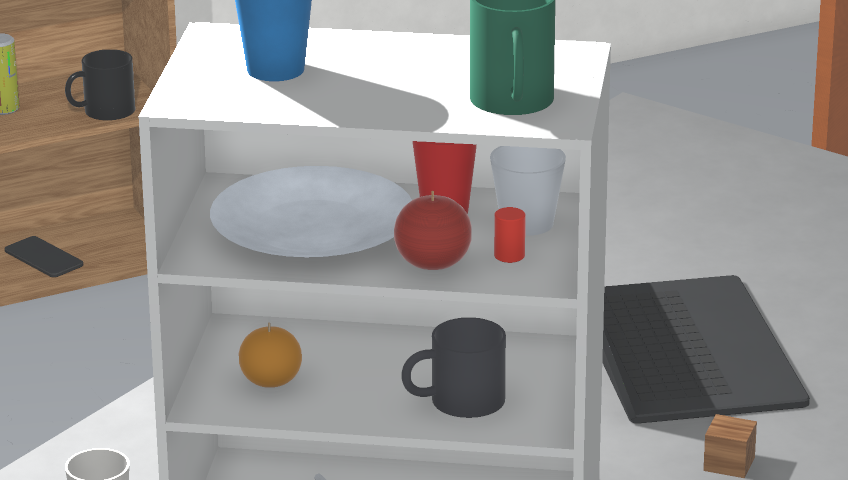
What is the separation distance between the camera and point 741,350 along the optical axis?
347.3cm

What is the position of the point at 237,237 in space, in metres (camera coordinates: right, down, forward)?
(-0.194, -0.003, 2.942)

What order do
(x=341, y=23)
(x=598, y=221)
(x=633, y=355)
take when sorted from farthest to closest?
(x=341, y=23), (x=633, y=355), (x=598, y=221)

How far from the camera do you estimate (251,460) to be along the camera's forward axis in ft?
10.673

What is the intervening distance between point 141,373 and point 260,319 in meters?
1.564

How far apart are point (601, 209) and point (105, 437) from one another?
2.307ft

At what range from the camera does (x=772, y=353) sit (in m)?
3.465

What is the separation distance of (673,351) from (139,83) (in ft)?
5.927

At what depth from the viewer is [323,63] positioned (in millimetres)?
2942

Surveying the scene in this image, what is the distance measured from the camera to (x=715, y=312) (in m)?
3.559

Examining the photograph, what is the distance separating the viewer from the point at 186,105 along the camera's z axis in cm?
285.0

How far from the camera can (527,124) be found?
9.202ft

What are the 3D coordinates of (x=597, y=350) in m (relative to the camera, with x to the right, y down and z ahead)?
(0.187, 0.119, 3.059)

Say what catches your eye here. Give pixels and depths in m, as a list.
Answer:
- cup (529, 183): 2.939 m
- cube (730, 446): 3.221 m

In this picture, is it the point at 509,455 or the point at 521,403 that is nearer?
the point at 521,403

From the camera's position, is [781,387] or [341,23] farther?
[341,23]

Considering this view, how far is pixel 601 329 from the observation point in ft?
10.197

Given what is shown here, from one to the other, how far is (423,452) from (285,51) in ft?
1.910
